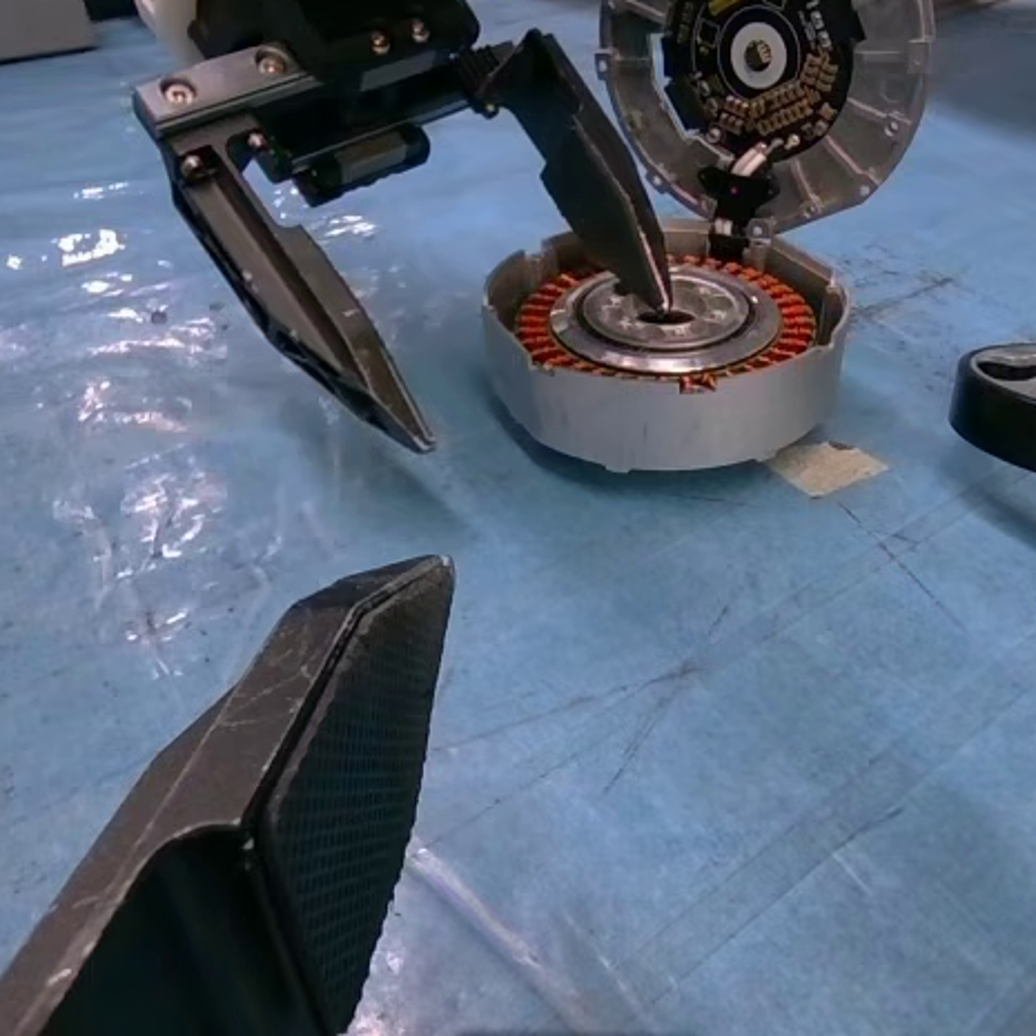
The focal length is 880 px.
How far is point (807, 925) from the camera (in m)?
0.134
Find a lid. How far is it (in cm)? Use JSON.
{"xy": [767, 88], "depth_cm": 23.2}
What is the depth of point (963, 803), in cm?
15.0
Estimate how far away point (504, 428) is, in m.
0.237
